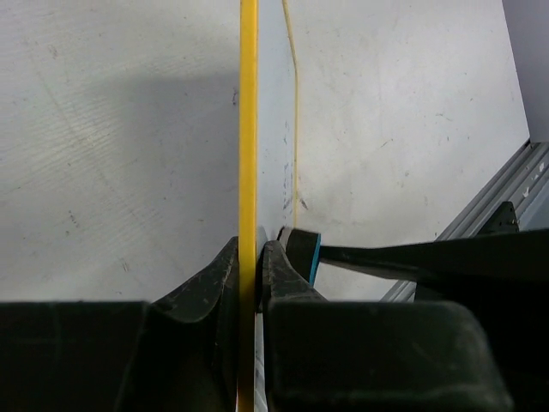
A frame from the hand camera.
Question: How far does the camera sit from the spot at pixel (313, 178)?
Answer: 13.1 in

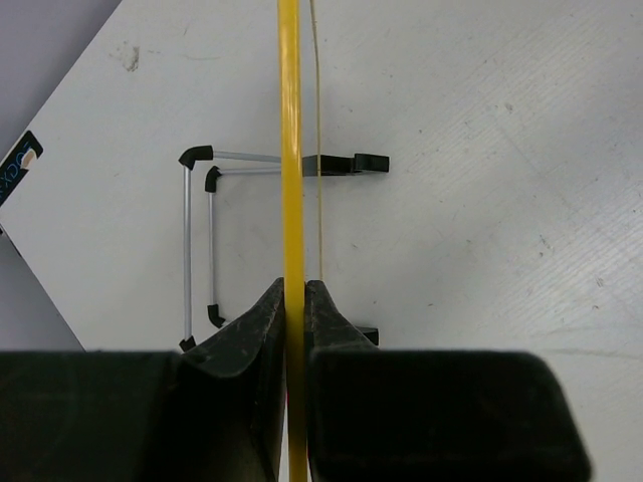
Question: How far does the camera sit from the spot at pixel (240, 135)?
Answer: 14.9 in

